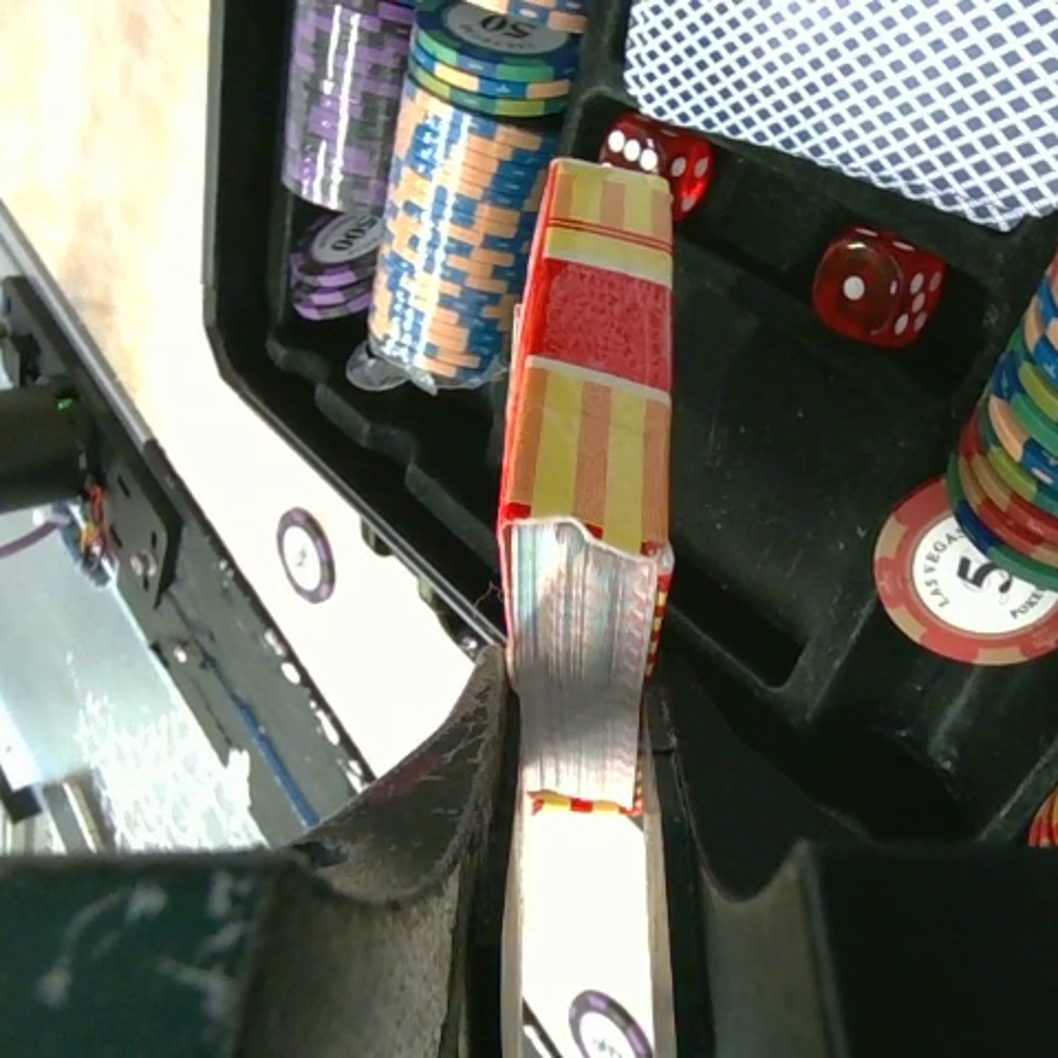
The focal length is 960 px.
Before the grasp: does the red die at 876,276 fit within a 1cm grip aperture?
No.
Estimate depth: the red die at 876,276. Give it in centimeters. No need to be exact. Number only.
17
